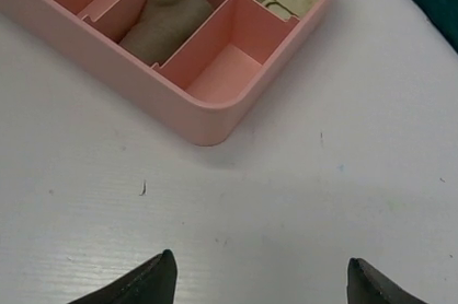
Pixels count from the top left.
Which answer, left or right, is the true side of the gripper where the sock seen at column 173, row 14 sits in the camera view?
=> left
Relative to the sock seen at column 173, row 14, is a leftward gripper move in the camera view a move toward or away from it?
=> toward
